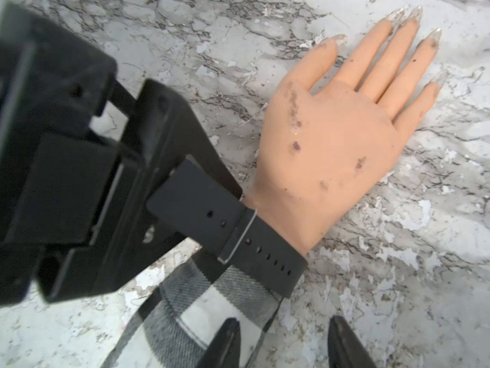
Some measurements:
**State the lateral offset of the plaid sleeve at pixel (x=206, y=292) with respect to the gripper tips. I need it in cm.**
Left 3.2 centimeters

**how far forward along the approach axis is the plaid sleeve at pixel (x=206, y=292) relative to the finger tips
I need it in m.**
0.014 meters

